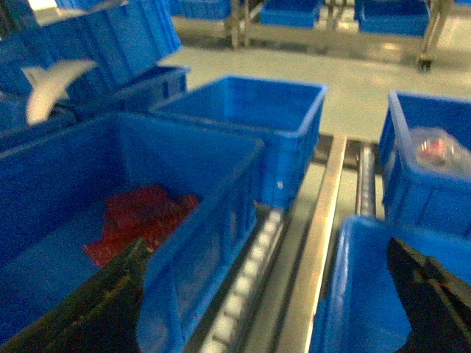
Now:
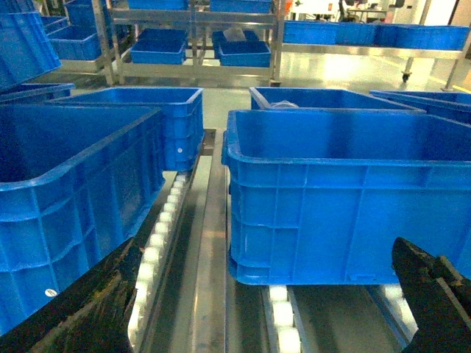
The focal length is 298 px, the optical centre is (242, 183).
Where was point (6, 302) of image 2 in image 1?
out of view
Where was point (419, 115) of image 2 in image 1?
out of view
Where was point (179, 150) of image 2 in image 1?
[280, 185]
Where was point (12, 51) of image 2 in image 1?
[135, 41]
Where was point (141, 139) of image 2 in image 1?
[228, 201]
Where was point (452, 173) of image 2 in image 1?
out of view
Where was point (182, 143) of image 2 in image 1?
[284, 178]
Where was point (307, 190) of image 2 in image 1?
out of view
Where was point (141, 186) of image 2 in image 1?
[221, 248]
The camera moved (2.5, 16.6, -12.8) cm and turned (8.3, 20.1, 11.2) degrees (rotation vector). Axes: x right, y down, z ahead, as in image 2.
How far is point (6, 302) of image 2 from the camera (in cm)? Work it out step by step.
Same point in image 1: out of view, so can't triangulate
Estimated depth ≈ 25.7 cm
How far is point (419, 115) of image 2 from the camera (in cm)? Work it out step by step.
Same point in image 1: out of view, so can't triangulate
Estimated depth ≈ 60.7 cm
